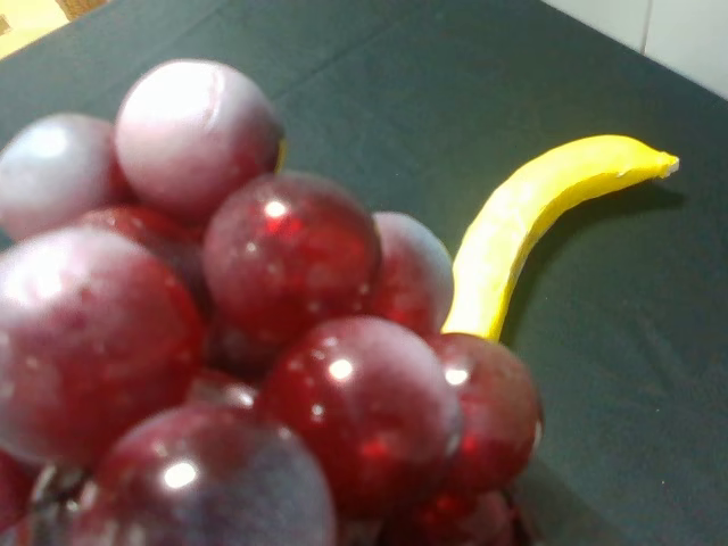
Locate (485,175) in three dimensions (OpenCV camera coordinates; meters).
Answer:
(0.072, -0.060, 0.424)

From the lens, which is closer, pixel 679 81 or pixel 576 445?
pixel 576 445

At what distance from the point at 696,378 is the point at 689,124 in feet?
0.55

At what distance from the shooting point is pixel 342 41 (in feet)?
1.66

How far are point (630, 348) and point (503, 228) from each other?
0.09 metres

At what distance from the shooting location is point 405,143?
44.6cm

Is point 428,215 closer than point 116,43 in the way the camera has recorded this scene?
Yes

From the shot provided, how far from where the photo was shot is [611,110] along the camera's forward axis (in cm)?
43.9

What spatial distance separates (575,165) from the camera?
38.3cm

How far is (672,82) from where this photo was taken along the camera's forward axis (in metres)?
0.44

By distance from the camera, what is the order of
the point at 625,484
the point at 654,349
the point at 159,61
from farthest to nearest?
the point at 159,61 > the point at 654,349 > the point at 625,484

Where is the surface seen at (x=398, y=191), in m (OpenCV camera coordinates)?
(0.020, -0.051, 0.426)

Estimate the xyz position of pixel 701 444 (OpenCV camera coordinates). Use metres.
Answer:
(0.154, 0.078, 0.323)

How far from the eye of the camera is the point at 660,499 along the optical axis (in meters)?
0.31

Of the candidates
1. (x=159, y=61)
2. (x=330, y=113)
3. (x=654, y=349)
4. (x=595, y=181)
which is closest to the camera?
(x=654, y=349)

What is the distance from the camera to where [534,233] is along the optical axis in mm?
376

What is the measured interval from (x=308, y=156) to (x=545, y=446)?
23.4 centimetres

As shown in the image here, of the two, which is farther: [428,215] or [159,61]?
[159,61]

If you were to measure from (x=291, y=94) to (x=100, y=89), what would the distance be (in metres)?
0.15

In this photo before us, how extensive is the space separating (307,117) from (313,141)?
0.074 feet

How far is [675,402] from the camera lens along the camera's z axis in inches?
13.19

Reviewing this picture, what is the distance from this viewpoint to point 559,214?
391mm

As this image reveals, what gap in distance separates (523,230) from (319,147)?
0.511 feet
